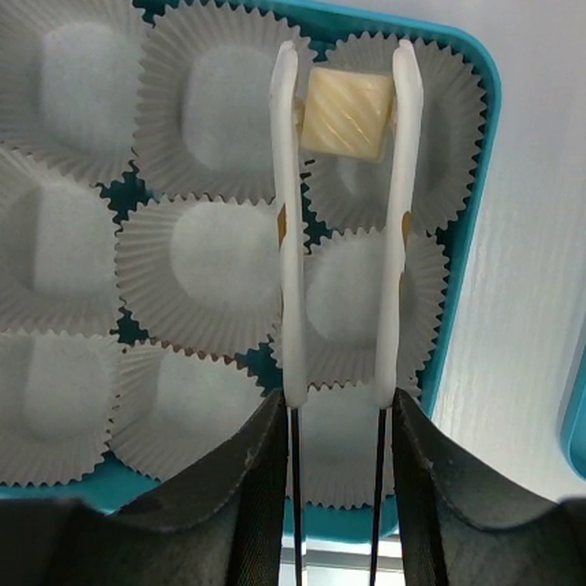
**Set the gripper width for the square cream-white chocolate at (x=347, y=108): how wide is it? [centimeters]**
2 centimeters

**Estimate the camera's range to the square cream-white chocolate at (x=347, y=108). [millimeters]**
137 millimeters

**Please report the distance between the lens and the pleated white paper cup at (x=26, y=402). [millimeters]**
234 millimeters

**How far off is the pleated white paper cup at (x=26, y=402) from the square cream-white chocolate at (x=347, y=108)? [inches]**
8 inches

